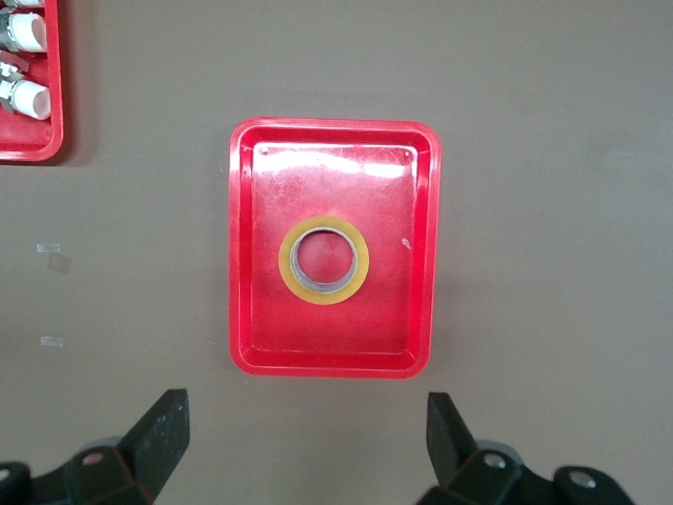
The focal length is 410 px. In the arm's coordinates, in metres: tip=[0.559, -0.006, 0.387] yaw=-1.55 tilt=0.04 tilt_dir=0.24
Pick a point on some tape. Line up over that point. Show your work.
Tape: at (321, 294)
Going straight down, the gripper lands at: (330, 275)
Offset right in the picture ≈ -0.011 m
Offset up in the picture ≈ -0.017 m
Picture right, in the arm's axes = (cos(yaw), sin(yaw)) = (cos(-1.55), sin(-1.55)) = (0.021, -1.000)
Picture up, in the arm's axes = (-sin(yaw), cos(yaw)) = (1.000, 0.021)
Move = offset right × picture right + offset up × picture up = -0.011 × (0.021, -1.000) + (-0.017) × (1.000, 0.021) = (-0.017, 0.011) m
New position = tip + move = (0.559, -0.006) + (-0.017, 0.011) = (0.542, 0.005) m
Length of the move = √((-0.017)² + 0.011²) = 0.02025 m
Lined up before moving (within 0.02 m)? 0.02025 ≥ 0.02, so no
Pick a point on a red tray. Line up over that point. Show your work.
Red tray: at (347, 179)
Going straight down, the gripper lands at: (330, 275)
Offset right in the picture ≈ 0.023 m
Offset up in the picture ≈ 0.128 m
Picture right, in the arm's axes = (cos(yaw), sin(yaw)) = (cos(-1.55), sin(-1.55)) = (0.021, -1.000)
Picture up, in the arm's axes = (-sin(yaw), cos(yaw)) = (1.000, 0.021)
Move = offset right × picture right + offset up × picture up = 0.023 × (0.021, -1.000) + 0.128 × (1.000, 0.021) = (0.128, -0.020) m
New position = tip + move = (0.559, -0.006) + (0.128, -0.020) = (0.687, -0.026) m
Length of the move = √(0.128² + (-0.020)²) = 0.130 m
Lined up before moving (within 0.02 m)? 0.130 ≥ 0.02, so no
